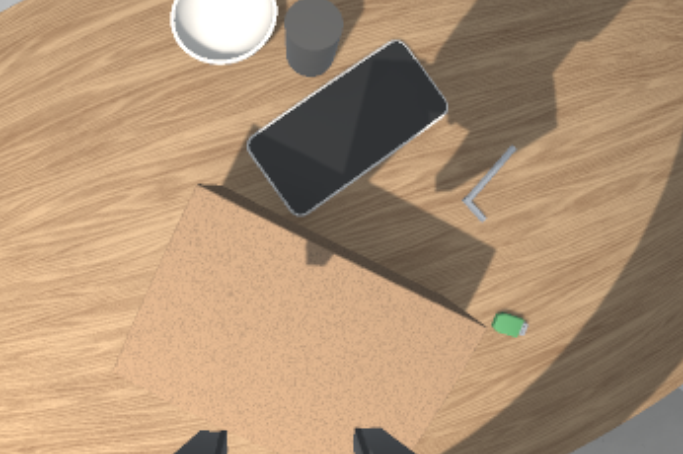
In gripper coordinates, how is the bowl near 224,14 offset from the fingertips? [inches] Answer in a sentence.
Go 2.0 inches left, 9.8 inches up and 7.8 inches forward.
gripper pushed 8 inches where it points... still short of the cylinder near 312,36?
no
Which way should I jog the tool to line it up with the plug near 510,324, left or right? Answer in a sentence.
For the plug near 510,324, it's right.
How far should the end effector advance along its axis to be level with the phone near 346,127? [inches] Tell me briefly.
7.7 inches in the pointing direction.
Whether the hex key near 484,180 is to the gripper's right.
yes
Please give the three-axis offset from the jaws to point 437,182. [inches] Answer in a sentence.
It needs 5.0 inches right, 4.2 inches up and 8.0 inches forward.
